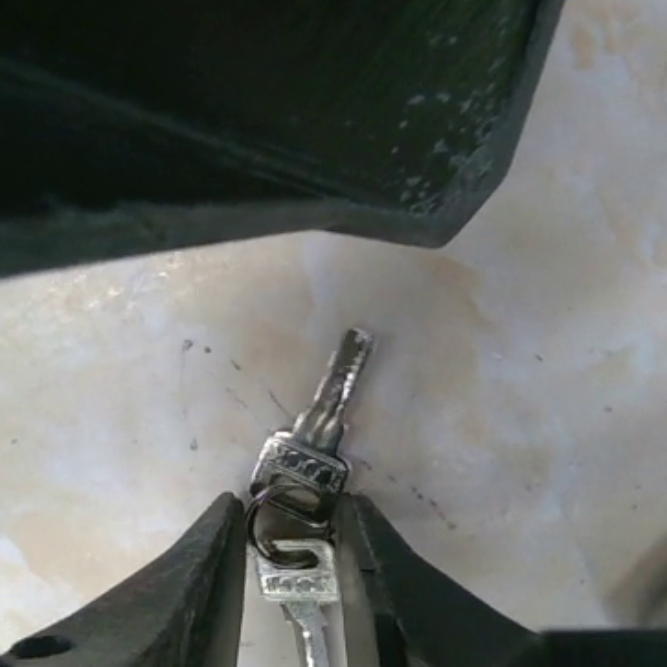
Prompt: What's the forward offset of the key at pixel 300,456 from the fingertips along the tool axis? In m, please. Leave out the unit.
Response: 0.007

